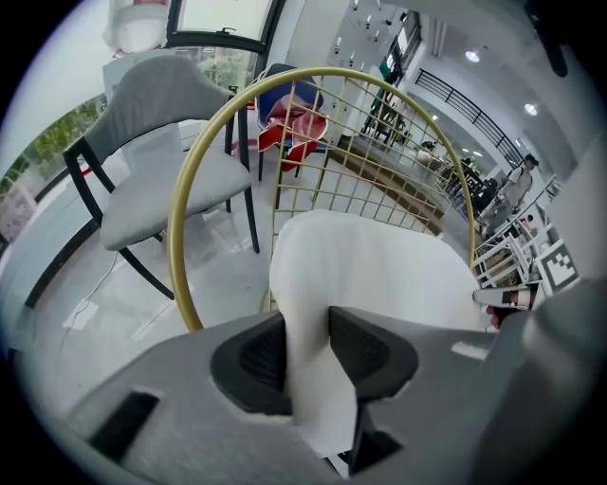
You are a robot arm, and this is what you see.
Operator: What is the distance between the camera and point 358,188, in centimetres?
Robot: Approximately 139.2 centimetres
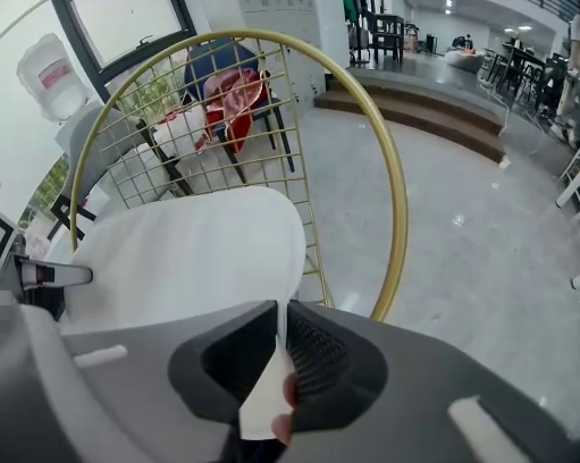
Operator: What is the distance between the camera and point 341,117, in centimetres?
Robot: Approximately 130.7 centimetres
